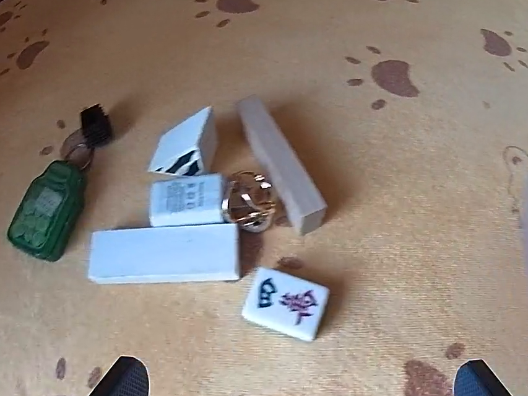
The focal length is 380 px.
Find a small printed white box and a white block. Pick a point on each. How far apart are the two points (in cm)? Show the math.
Small printed white box: at (289, 305), depth ≈ 19.7 cm
White block: at (169, 252), depth ≈ 20.7 cm
Gap in the image plane ≈ 7.4 cm
Depth gap = 20.7 − 19.7 = 1.0 cm
Straight-line distance = √(gap in the image plane² + depth gap²) = √(7.4² + 1.0²) = 7.5 cm
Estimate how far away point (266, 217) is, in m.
0.218
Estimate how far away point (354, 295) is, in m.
0.220
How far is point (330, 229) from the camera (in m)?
0.232
